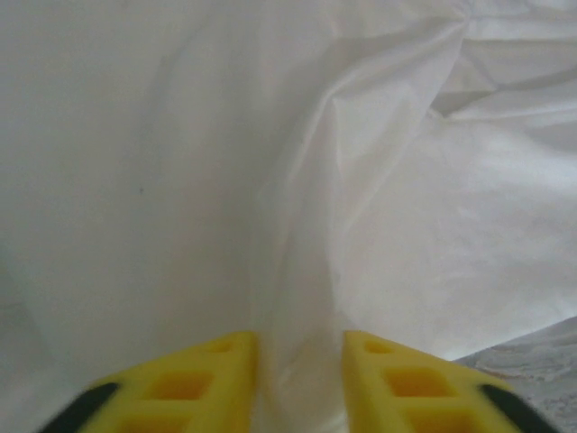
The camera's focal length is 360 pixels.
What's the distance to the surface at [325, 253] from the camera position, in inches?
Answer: 4.6 inches.
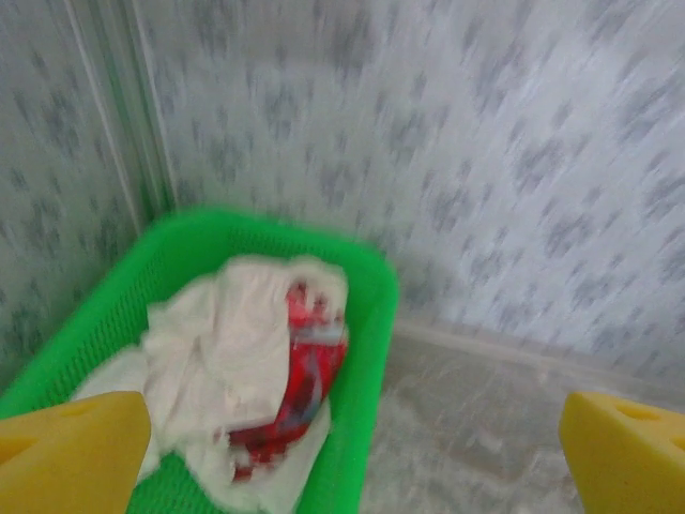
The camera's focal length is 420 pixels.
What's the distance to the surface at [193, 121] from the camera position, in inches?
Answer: 16.0 inches.
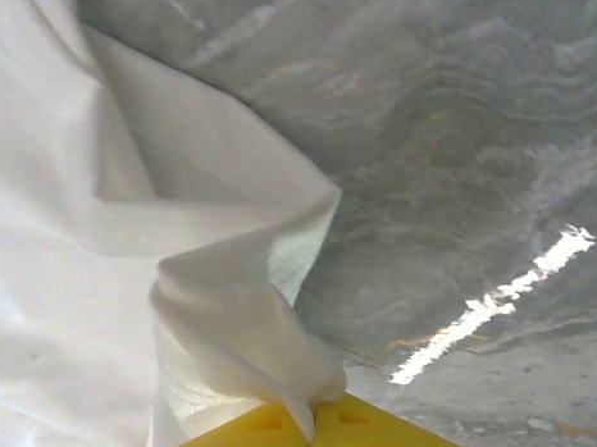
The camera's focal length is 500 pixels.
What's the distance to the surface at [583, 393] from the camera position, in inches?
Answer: 4.6 inches.
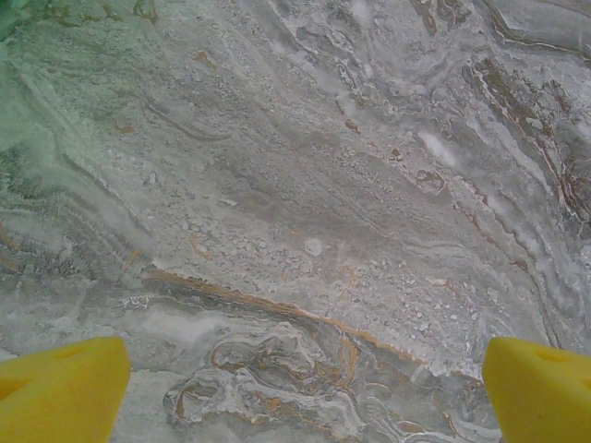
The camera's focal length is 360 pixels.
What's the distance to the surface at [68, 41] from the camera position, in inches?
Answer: 7.5 inches.
